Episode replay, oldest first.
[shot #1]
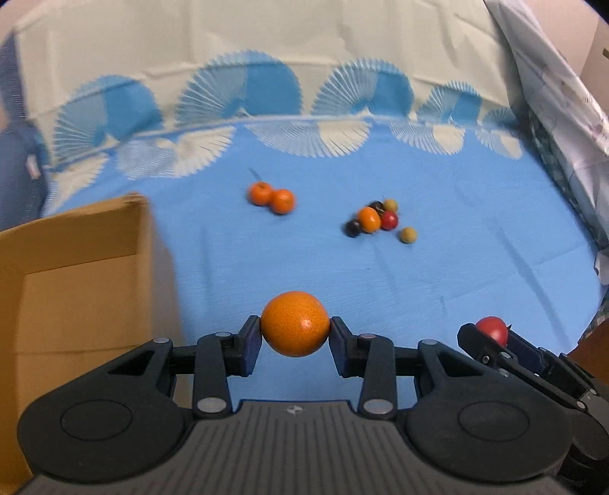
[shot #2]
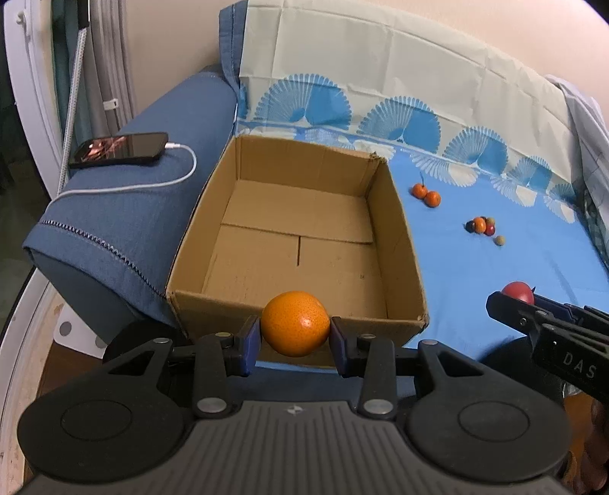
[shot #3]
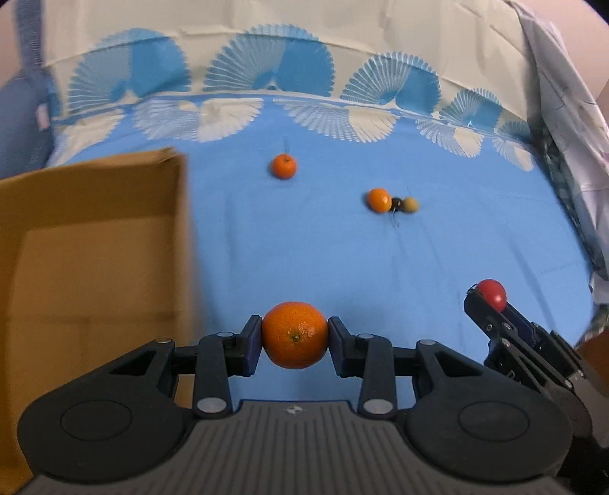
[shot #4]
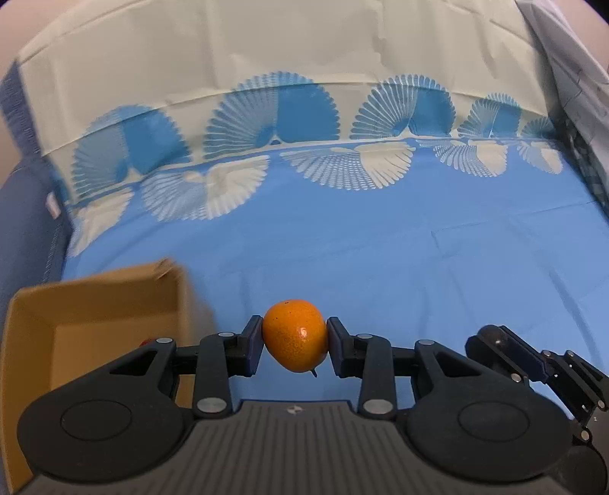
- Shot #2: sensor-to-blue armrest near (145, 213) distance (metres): 0.321
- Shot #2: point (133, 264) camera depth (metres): 0.287
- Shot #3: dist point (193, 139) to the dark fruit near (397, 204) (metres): 0.357
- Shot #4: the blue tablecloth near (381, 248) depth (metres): 0.414
